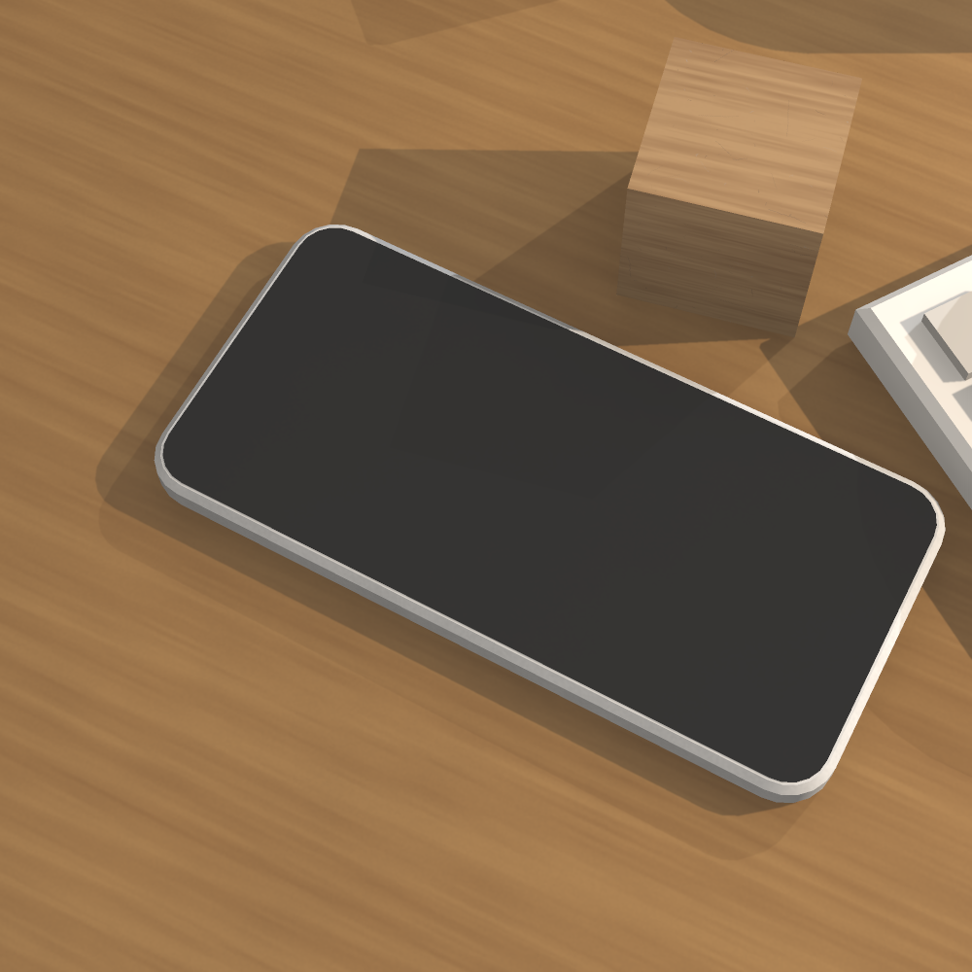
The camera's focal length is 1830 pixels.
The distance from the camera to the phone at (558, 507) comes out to 14.4 in.
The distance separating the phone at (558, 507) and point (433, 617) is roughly 1.3 in.
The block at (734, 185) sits 14.2 in from the camera.
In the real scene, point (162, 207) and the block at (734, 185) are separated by 5.1 in, point to point.
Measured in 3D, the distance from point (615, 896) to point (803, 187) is 5.6 in.
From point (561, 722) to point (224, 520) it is 3.1 in.
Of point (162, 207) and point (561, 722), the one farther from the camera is point (162, 207).
